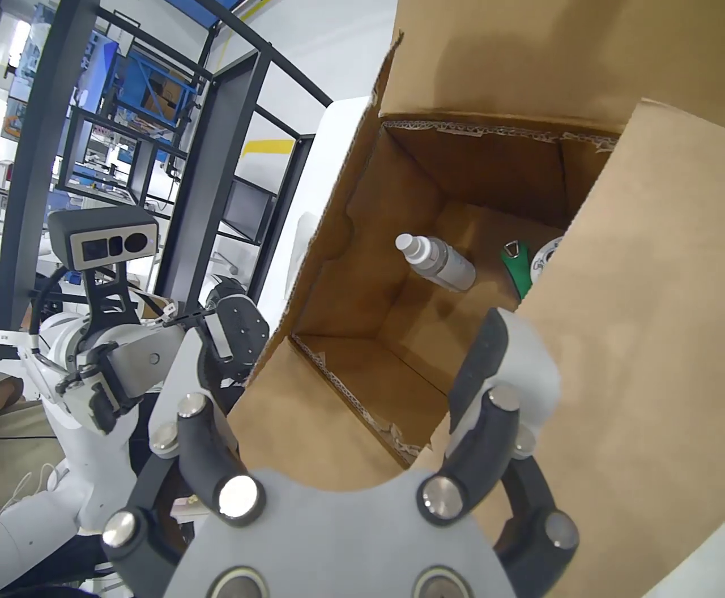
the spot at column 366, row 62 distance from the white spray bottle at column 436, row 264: 168.2 cm
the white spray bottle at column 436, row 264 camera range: 26.2 cm
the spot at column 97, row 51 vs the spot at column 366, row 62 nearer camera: the spot at column 366, row 62
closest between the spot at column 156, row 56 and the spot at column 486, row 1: the spot at column 486, row 1
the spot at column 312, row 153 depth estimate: 58.2 cm
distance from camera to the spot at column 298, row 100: 172.9 cm
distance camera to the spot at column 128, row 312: 23.6 cm
